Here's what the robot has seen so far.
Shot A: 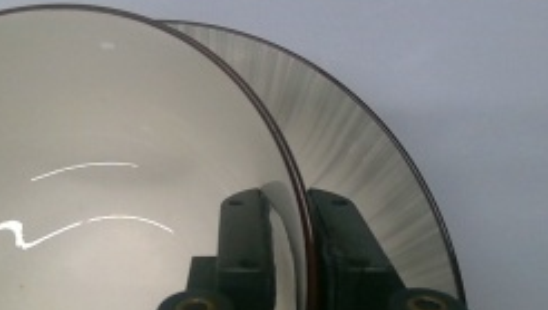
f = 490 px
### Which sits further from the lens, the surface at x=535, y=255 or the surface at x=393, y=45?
the surface at x=393, y=45

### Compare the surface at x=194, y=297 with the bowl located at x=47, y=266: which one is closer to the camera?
the surface at x=194, y=297

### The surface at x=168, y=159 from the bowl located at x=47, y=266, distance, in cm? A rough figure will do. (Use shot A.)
6 cm

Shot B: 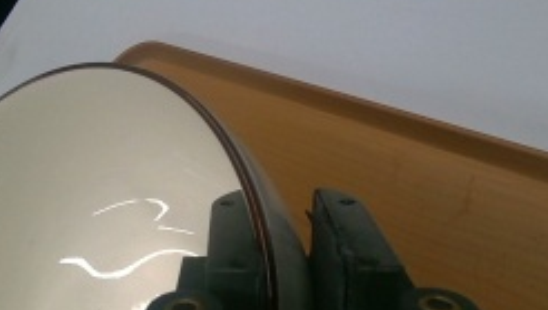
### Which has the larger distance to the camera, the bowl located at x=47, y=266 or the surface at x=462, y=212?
the surface at x=462, y=212

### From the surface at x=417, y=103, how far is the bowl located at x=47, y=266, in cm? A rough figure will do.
19 cm

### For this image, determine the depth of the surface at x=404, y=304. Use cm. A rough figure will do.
7 cm

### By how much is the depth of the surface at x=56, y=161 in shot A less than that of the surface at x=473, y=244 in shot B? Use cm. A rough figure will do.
6 cm

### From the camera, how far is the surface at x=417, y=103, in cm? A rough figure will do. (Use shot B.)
25 cm

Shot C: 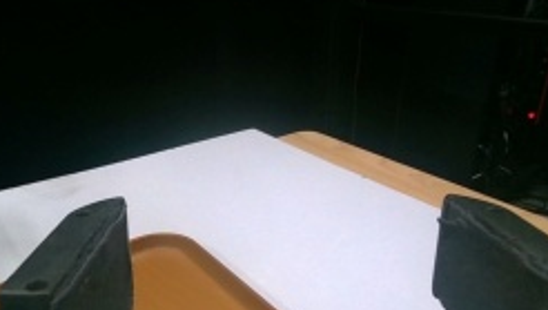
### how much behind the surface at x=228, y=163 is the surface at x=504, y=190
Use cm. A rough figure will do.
132 cm

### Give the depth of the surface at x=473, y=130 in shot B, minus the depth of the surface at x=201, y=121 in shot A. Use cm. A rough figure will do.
12 cm

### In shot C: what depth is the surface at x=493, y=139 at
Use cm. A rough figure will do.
185 cm

